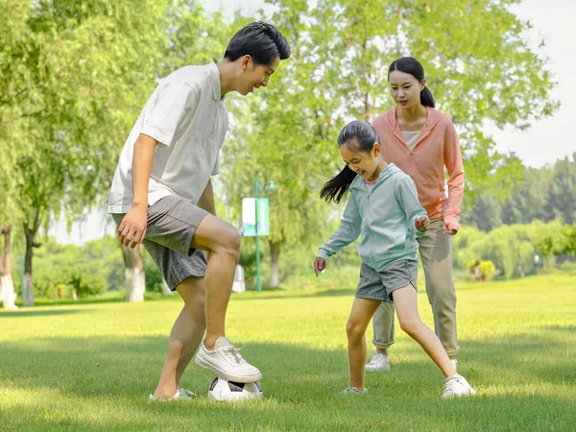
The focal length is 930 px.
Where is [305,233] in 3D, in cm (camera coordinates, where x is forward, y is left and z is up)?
(4672, -89, -89)

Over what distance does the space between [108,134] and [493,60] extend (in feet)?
48.4

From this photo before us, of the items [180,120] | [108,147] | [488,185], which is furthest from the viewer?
[488,185]

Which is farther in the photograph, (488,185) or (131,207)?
(488,185)

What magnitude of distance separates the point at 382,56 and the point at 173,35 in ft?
34.9

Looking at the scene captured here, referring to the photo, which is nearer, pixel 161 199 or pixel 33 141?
pixel 161 199

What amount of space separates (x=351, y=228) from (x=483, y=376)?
4.70 ft

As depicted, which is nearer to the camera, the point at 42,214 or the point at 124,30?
the point at 124,30

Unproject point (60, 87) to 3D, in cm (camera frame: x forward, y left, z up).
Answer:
(2003, 488, 275)

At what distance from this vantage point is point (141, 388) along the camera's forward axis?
6.11m

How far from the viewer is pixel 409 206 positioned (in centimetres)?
532

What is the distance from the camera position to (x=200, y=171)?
205 inches

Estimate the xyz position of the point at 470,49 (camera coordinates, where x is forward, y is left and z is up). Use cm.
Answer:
(2998, -588, 536)

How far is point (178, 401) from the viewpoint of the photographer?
5086 millimetres

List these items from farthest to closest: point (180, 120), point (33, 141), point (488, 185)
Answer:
point (488, 185), point (33, 141), point (180, 120)

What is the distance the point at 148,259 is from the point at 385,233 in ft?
188

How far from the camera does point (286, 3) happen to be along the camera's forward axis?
102ft

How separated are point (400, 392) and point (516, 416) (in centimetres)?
133

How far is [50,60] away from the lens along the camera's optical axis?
19828mm

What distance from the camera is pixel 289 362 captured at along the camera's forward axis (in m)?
7.71

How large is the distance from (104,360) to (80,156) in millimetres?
16770

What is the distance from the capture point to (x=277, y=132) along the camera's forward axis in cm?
3112

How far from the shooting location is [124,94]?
2070cm
